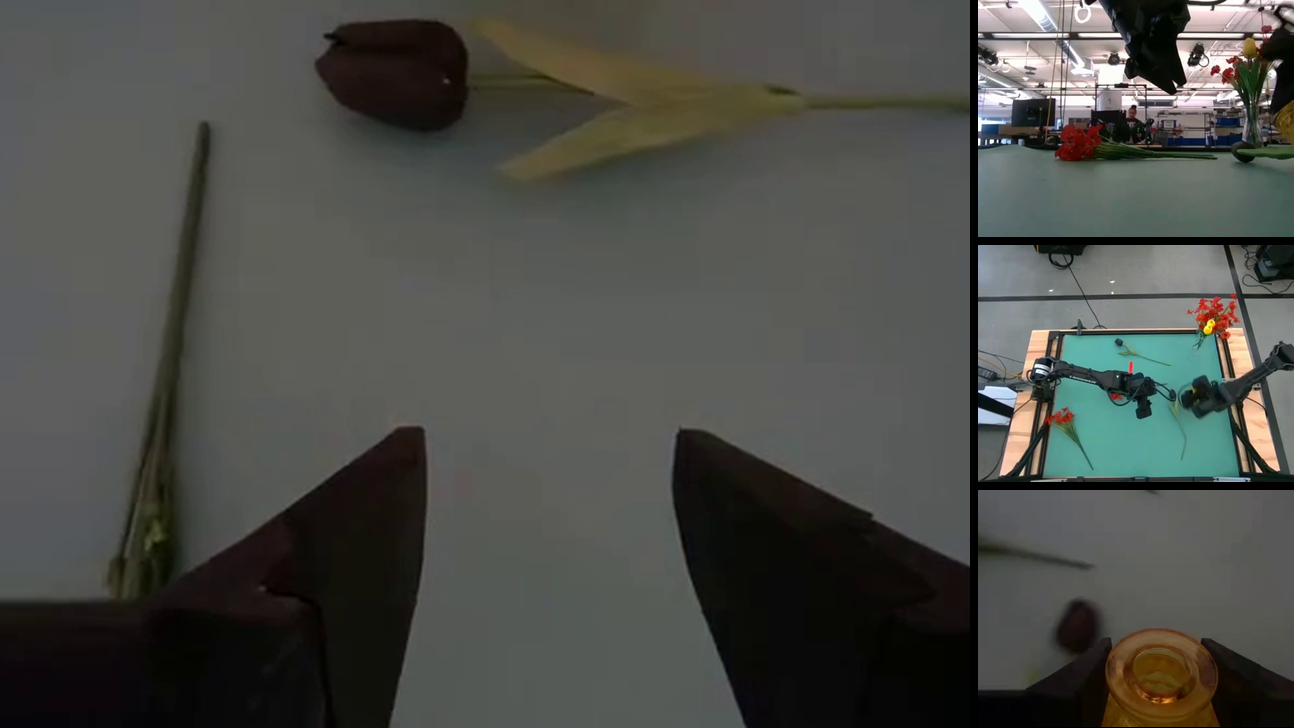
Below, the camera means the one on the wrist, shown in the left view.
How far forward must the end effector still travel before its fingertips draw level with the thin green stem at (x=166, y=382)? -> Roughly 9.8 cm.
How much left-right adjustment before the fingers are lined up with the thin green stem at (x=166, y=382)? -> 10.9 cm left, roughly.
